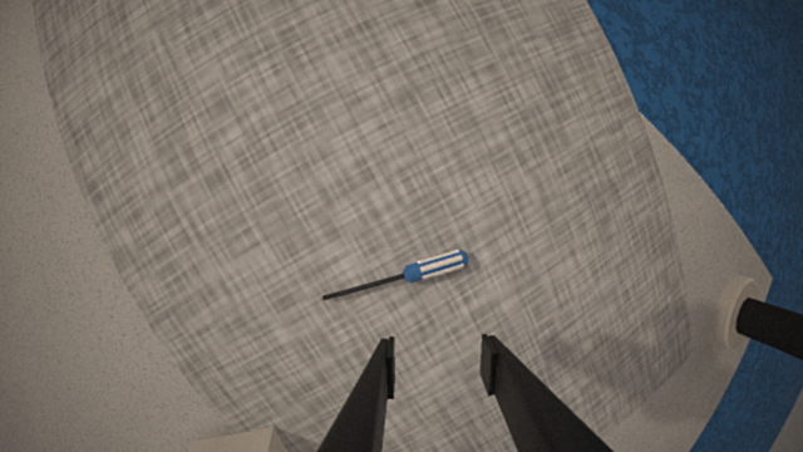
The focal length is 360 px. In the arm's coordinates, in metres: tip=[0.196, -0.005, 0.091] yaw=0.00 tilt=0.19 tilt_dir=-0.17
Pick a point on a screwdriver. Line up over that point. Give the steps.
Screwdriver: at (417, 271)
Spot straight below the gripper: (394, 281)
Offset right in the picture ≈ 0.012 m
Offset up in the picture ≈ 0.009 m
Picture right, in the arm's axes = (cos(yaw), sin(yaw)) = (cos(0.00), sin(0.00)) = (1.000, 0.000)
Picture up, in the arm's axes = (-sin(yaw), cos(yaw)) = (0.000, 1.000)
Move = offset right × picture right + offset up × picture up = 0.012 × (1.000, 0.000) + 0.009 × (0.000, 1.000) = (0.012, 0.009) m
Goal = tip + move = (0.196, -0.005) + (0.012, 0.009) = (0.208, 0.004) m
Length of the move = √(0.012² + 0.009²) = 0.015 m
Lined up before moving (within 0.02 m)? 0.015 < 0.02, so yes
